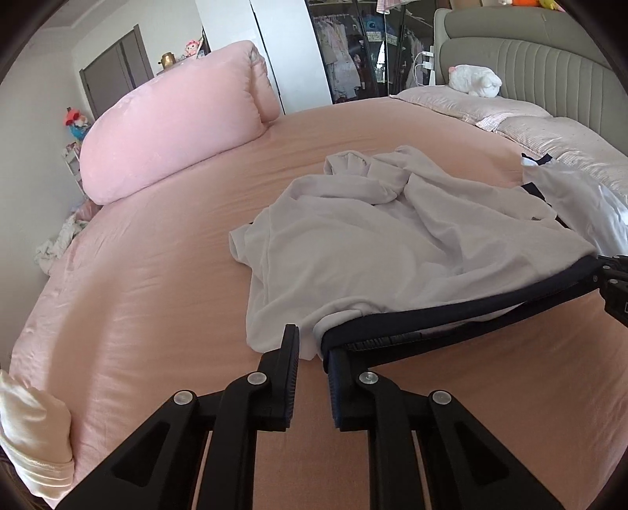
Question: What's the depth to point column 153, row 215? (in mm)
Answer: 456

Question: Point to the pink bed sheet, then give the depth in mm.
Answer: column 157, row 314, 227mm

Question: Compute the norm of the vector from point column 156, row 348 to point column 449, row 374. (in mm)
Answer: 247

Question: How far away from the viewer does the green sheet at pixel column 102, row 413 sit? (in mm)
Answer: no green sheet in this image

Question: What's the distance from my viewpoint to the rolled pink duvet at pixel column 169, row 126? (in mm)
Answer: 584

